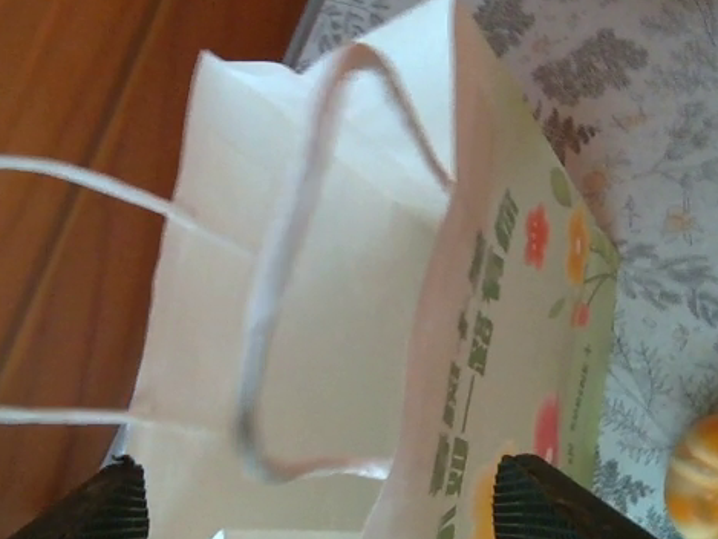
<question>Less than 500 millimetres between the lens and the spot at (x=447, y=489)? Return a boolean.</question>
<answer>true</answer>
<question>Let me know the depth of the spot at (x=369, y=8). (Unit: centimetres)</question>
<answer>56.8 centimetres</answer>
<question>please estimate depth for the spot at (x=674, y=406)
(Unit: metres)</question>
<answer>0.348 metres</answer>
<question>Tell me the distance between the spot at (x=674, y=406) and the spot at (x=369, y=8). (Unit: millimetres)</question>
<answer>425 millimetres</answer>
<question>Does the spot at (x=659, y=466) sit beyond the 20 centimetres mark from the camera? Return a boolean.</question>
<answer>true</answer>
